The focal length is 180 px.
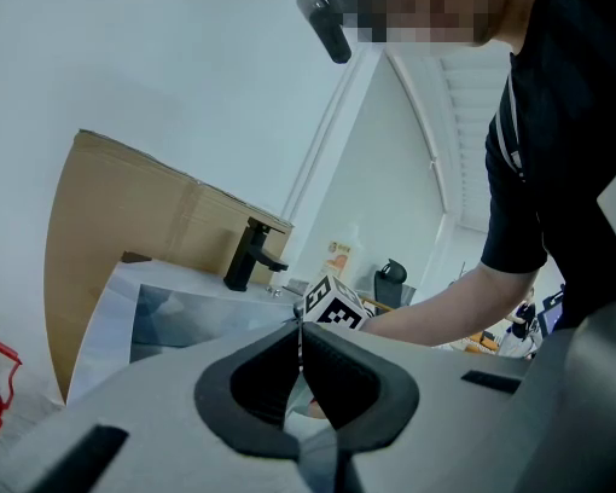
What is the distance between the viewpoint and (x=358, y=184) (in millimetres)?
1236

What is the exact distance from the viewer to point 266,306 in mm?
421

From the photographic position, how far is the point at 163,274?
300mm

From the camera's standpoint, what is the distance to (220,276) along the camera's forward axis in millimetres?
435

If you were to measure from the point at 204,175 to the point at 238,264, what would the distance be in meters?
0.24

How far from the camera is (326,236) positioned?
1.15 meters

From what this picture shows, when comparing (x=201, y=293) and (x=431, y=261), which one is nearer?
(x=201, y=293)

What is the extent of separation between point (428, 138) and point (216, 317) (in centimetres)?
299.0

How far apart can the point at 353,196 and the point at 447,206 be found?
387.5 cm

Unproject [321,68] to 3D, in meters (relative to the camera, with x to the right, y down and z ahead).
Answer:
(0.061, -0.658, 0.498)

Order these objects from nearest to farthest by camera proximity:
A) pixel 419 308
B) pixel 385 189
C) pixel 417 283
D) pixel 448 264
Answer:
pixel 419 308 → pixel 385 189 → pixel 417 283 → pixel 448 264

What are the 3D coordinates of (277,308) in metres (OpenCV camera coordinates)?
(-0.077, 0.158, 0.445)

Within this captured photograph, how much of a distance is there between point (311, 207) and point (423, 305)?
0.47m

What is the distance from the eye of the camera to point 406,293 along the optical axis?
3.05 metres

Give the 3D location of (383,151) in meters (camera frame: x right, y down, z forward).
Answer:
(0.649, -0.795, 1.367)

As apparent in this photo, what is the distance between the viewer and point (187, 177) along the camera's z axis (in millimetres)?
352

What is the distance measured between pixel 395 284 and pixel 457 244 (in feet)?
12.15

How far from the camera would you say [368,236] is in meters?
1.51

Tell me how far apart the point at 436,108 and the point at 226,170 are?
2.62 m

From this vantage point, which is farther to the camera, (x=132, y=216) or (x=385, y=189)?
(x=385, y=189)

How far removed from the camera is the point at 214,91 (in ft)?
1.09

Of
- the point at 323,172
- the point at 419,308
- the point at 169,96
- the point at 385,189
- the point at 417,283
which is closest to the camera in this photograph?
the point at 419,308

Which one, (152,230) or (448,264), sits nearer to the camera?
(152,230)
